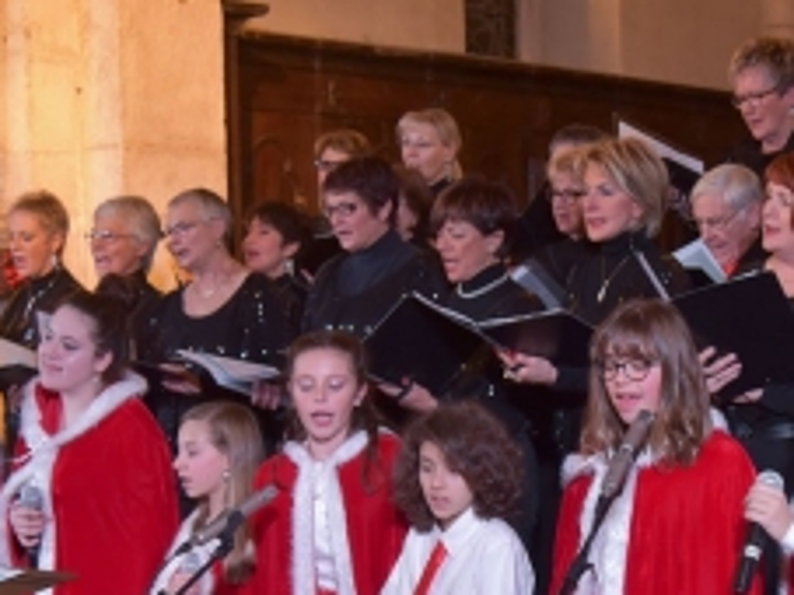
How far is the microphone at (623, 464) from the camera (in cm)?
399.9
